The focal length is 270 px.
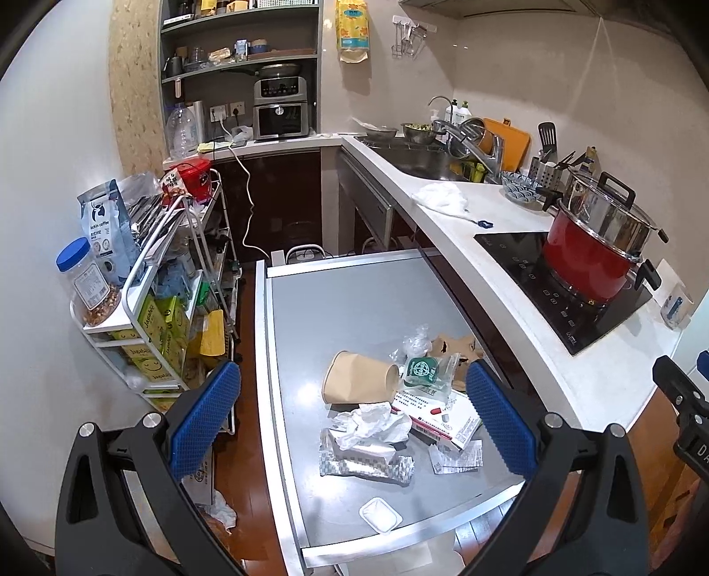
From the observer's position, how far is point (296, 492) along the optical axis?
0.864 feet

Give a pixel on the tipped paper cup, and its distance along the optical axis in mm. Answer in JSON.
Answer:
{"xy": [359, 379], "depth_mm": 340}

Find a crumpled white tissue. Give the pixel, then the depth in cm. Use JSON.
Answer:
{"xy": [375, 426], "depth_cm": 28.7}

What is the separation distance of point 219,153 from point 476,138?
1127 mm

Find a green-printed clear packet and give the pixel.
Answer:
(423, 370)

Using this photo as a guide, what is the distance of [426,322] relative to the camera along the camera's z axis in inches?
18.93

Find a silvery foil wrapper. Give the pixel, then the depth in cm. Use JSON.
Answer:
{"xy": [366, 463], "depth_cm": 27.7}

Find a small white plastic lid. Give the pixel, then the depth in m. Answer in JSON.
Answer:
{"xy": [380, 514], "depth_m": 0.234}

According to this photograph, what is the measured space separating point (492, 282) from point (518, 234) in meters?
0.214

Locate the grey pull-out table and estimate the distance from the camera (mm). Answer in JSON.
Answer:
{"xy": [337, 301], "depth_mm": 516}

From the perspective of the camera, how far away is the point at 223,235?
4.008 ft

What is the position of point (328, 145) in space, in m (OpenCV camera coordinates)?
(-0.109, -0.688, 1.167)

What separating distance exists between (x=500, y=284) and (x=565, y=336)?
0.441ft

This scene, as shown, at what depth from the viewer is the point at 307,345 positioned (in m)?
0.438

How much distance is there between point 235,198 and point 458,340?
4.158 ft

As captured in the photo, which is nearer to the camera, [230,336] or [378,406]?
[378,406]

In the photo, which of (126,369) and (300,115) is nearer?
(126,369)

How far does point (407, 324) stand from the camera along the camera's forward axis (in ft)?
1.568

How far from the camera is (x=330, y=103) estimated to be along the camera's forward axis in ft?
3.539

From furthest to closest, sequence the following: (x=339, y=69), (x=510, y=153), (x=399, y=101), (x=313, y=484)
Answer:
(x=399, y=101)
(x=339, y=69)
(x=510, y=153)
(x=313, y=484)

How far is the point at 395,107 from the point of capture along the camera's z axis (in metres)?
1.150

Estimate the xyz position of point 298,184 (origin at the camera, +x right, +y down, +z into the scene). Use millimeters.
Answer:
(-281, -556, 1349)

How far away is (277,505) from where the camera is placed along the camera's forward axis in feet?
0.774
